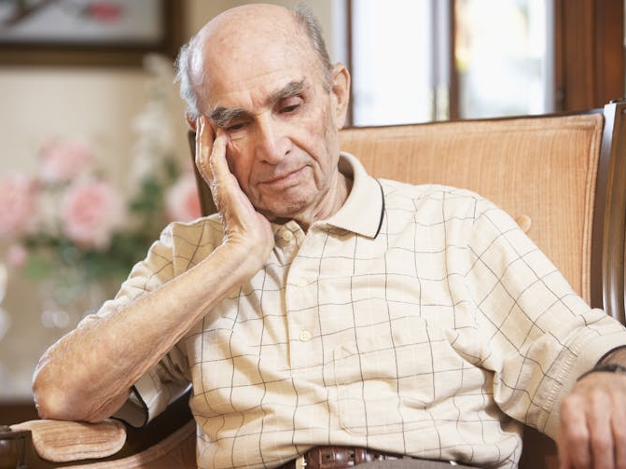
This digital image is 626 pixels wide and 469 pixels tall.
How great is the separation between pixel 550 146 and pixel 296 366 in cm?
65

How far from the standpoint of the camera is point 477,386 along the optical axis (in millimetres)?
1481

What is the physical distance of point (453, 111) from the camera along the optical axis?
2.97 m

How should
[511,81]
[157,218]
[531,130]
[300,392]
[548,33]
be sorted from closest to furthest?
[300,392], [531,130], [548,33], [511,81], [157,218]

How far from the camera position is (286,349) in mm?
1506

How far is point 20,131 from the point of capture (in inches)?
157

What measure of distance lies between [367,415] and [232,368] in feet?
0.81

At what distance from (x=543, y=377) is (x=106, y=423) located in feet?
2.31

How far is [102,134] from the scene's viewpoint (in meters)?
4.01

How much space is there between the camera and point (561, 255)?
1671mm

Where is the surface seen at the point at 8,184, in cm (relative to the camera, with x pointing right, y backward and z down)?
(-116, -350, -19)

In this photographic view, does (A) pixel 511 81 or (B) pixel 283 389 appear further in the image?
(A) pixel 511 81

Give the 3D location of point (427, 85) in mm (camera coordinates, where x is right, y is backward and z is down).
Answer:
(392, -3150, -510)

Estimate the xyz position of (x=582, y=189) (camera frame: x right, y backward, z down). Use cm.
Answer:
(49, -168, -8)

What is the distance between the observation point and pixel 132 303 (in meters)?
1.48

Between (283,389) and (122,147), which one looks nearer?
(283,389)

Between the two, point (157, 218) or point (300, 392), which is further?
point (157, 218)

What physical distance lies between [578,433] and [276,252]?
2.28 feet

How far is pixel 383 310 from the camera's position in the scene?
1.50 meters

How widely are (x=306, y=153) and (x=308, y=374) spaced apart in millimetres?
370

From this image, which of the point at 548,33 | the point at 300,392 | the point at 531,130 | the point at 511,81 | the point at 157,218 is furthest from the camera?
the point at 157,218

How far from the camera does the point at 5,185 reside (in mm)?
3498

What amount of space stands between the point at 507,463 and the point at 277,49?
0.77 metres
